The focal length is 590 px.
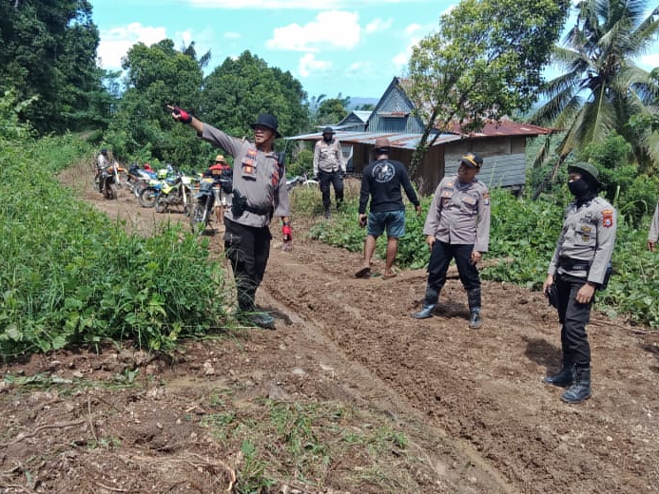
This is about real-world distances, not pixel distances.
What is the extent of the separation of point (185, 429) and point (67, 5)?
38.3 meters

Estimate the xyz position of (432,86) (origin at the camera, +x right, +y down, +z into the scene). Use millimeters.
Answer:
(2516, -3978, 14928)

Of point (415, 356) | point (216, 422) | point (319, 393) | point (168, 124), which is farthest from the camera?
point (168, 124)

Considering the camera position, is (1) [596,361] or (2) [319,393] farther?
(1) [596,361]

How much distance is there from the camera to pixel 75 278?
3.96m

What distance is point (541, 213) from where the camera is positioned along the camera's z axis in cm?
874

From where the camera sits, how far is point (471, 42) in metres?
14.4

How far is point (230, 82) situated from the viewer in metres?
35.8

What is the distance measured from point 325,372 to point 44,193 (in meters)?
4.51

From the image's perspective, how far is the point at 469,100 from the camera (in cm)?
1500

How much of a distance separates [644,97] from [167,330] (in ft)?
81.2

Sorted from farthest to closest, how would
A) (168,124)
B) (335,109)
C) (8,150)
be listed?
(335,109) → (168,124) → (8,150)

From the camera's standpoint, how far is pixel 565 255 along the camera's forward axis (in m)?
4.38

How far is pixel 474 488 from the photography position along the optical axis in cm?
343

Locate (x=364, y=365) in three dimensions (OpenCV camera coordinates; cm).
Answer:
(29, 99, 498)

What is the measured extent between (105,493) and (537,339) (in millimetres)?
4123

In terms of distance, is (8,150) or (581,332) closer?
(581,332)

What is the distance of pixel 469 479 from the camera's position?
351 centimetres

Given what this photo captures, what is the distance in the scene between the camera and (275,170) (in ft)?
16.1

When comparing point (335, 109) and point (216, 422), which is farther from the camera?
point (335, 109)

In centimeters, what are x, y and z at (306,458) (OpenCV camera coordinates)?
(-12, 111, 309)

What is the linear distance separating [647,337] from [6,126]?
1011 cm

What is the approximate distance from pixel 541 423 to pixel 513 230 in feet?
15.4
